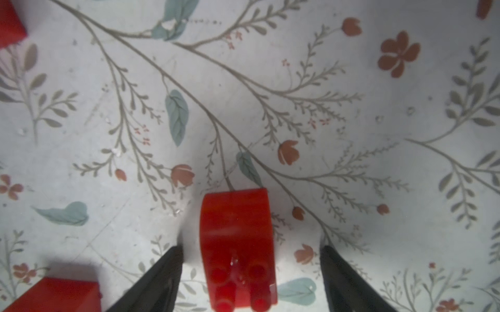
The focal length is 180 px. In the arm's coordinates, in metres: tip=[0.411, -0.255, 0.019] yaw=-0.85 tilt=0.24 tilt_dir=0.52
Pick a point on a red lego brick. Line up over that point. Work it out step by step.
Red lego brick: pixel (235, 222)
Spot straight below the gripper: (249, 254)
Gap right in the picture ~ -0.007 m
Gap up in the picture ~ 0.026 m
Picture right, in the arm's axes = (cos(yaw), sin(yaw)) = (cos(-0.85), sin(-0.85)) = (0.660, -0.751)
Picture up, in the arm's axes = (-sin(yaw), cos(yaw)) = (0.751, 0.660)
Move = gap right * picture right + gap up * picture up = -0.007 * (0.660, -0.751) + 0.026 * (0.751, 0.660) = (0.015, 0.022) m
Target = tip + move = (0.411, -0.255) + (0.015, 0.022) = (0.426, -0.233) m
Length of the move = sqrt(0.015**2 + 0.022**2) = 0.027 m
Lined up before the move (within 0.02 m)? 0.027 >= 0.02, so no
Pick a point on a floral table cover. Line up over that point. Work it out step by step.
Floral table cover: pixel (334, 103)
Spot straight below the gripper: (249, 254)
Gap right in the picture ~ 0.038 m
Gap up in the picture ~ 0.074 m
Picture right, in the arm's axes = (cos(yaw), sin(yaw)) = (cos(-0.85), sin(-0.85)) = (0.660, -0.751)
Picture up, in the arm's axes = (-sin(yaw), cos(yaw)) = (0.751, 0.660)
Move = gap right * picture right + gap up * picture up = 0.038 * (0.660, -0.751) + 0.074 * (0.751, 0.660) = (0.081, 0.020) m
Target = tip + move = (0.411, -0.255) + (0.081, 0.020) = (0.492, -0.235) m
Length of the move = sqrt(0.081**2 + 0.020**2) = 0.083 m
Lined up before the move (within 0.02 m)? 0.083 >= 0.02, so no
